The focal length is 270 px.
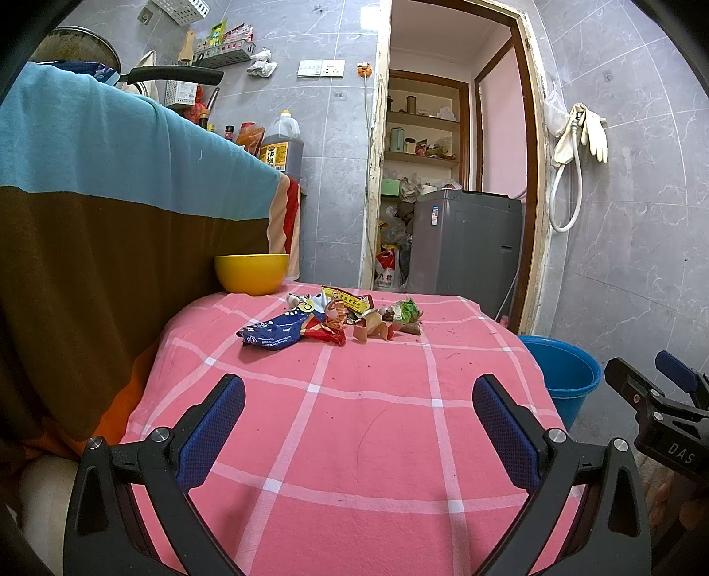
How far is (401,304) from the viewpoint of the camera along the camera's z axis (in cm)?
38.9

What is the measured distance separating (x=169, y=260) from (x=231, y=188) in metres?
0.155

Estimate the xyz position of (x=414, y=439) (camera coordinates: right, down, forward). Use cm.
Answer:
(4.0, 9.9, 16.9)

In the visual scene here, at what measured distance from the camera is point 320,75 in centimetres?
73.8

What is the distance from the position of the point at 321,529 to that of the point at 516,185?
1731mm

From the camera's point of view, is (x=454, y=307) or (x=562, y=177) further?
(x=562, y=177)

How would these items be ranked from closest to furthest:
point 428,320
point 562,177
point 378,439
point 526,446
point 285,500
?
point 526,446, point 285,500, point 378,439, point 428,320, point 562,177

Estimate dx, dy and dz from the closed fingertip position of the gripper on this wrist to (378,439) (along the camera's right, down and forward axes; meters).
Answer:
(0.015, 0.062, 0.039)

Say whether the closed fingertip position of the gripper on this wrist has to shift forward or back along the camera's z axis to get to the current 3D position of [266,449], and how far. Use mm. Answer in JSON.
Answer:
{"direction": "forward", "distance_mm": 20}

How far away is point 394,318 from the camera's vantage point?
38.2cm

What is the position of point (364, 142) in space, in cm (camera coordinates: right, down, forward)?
(2.6, -53.3, 82.0)

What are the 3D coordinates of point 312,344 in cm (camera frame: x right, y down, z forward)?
(-4.5, 4.8, 27.9)

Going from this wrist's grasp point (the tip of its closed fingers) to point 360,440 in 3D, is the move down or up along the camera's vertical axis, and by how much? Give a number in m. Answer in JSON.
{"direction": "down", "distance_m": 0.062}

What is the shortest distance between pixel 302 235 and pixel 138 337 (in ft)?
2.379

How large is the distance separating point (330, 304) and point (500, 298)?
1278 millimetres

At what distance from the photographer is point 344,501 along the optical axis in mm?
119

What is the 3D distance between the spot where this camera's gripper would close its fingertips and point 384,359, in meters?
0.139

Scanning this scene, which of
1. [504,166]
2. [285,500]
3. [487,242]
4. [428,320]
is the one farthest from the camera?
[504,166]

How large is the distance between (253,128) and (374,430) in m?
0.887

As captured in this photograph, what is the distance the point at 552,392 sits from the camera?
1.066ft

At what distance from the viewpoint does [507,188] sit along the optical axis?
143.0cm

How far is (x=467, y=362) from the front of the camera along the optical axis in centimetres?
26.2

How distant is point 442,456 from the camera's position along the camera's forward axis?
0.504 ft

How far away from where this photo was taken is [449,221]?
1.229 meters

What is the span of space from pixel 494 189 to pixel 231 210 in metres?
1.783

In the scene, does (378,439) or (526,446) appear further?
(378,439)

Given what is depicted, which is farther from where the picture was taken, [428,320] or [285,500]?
[428,320]
